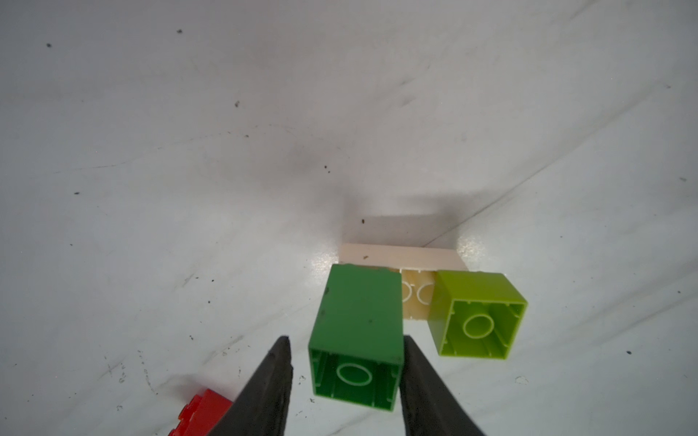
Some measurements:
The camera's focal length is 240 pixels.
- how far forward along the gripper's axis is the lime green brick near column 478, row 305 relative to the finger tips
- Roughly 1.5 cm ahead of the tips.
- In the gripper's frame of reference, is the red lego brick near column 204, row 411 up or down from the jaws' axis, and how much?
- It's 11.5 cm down in the gripper's frame.
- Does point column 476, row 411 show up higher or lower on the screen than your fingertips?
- In the image, point column 476, row 411 appears lower than the fingertips.
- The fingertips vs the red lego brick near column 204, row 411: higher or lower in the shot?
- In the shot, the fingertips appear higher than the red lego brick near column 204, row 411.
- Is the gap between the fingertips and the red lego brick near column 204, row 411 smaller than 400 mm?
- yes
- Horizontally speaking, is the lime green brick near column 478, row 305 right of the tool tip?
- yes
